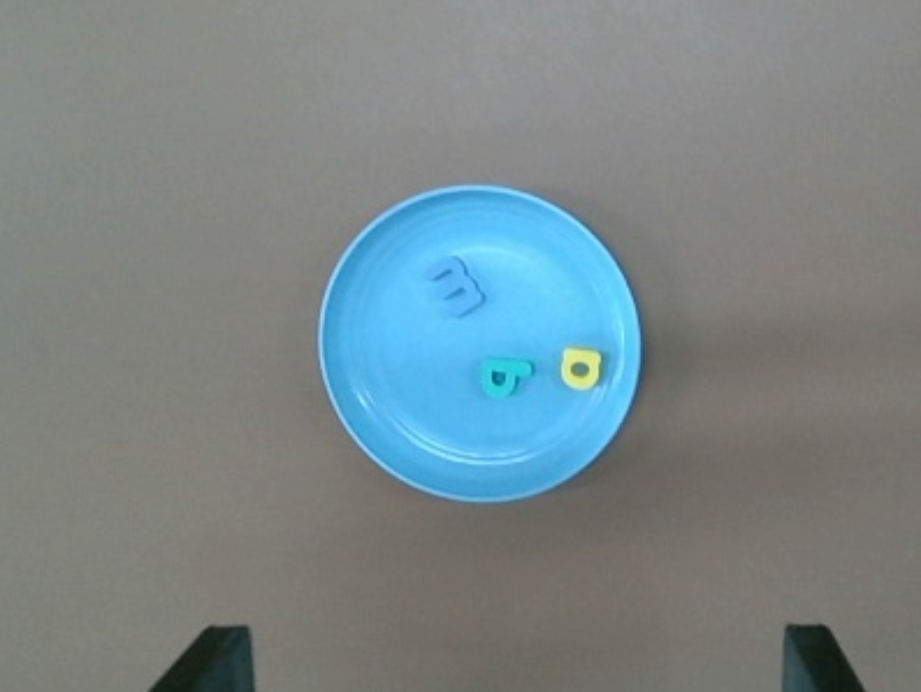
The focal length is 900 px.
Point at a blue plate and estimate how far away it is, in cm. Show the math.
Position in the image: (386, 412)
Edges: (318, 344), (641, 344)
Size in the image = 641 - 318 = 323 px
Real size: about 19.8 cm
Distance from the camera = focal length * real size / size in the image = 900 * 19.8 / 323 = 55.2 cm
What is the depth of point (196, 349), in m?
0.582
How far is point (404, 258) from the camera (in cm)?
55.9
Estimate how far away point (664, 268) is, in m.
0.561
